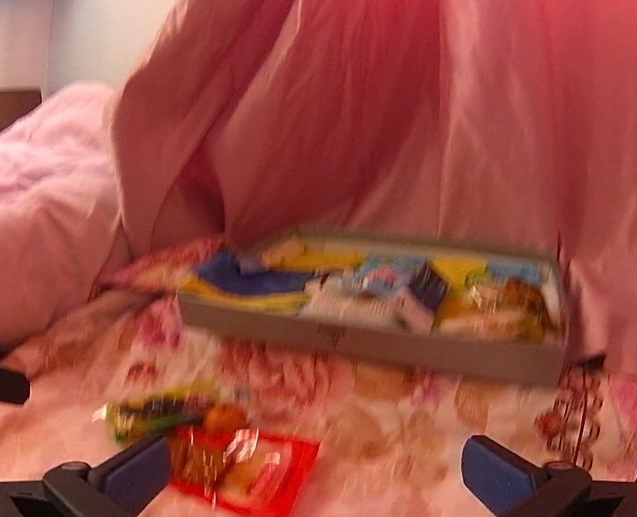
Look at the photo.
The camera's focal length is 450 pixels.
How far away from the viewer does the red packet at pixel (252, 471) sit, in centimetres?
30.5 cm
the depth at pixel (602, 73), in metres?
0.474 m
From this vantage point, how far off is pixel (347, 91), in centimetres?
64.7 cm
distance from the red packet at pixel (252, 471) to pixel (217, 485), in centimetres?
2.8 cm
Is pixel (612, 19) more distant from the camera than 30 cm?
yes
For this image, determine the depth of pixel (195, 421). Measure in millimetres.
350 mm
